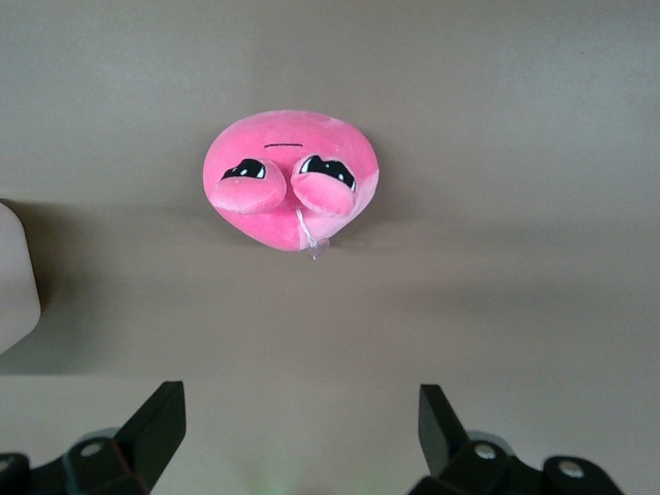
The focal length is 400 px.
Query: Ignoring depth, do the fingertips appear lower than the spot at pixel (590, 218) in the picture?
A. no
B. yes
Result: B
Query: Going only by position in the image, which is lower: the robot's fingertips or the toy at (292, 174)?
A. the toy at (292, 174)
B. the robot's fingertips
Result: B
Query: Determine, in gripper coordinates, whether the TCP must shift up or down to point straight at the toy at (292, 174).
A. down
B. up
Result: B
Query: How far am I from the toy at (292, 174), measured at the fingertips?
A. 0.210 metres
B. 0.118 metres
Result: A
